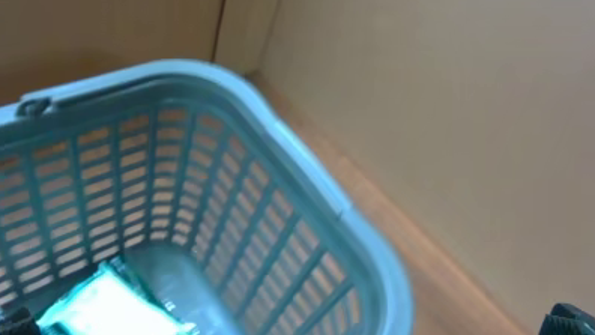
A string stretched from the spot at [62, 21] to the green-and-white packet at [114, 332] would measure 35.9 centimeters.
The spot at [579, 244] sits 57.3 centimeters from the camera.
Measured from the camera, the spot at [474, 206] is 66.0 centimeters away.
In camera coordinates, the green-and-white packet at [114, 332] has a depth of 46.7 centimeters.
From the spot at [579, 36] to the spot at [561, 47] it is 2.0 centimeters.
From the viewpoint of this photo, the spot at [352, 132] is 77.5 centimeters away.
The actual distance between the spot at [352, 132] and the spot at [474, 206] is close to 21.8 centimeters.
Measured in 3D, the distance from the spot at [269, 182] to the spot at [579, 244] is 40.0 centimeters.
